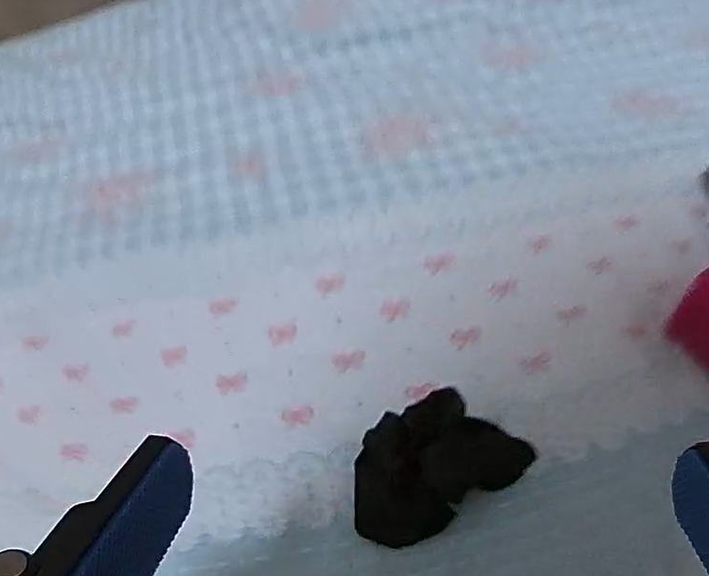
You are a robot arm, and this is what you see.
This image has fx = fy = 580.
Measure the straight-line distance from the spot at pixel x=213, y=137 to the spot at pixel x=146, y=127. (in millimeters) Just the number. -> 64
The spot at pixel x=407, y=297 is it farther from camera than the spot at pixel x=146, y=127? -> Nope
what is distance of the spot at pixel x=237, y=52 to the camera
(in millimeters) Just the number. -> 454
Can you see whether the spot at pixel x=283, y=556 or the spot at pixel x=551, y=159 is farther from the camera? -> spot at pixel x=551, y=159
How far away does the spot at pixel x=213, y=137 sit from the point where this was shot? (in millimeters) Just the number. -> 407
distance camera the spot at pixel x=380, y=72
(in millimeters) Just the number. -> 437
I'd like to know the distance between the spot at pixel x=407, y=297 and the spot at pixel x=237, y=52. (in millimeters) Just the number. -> 273
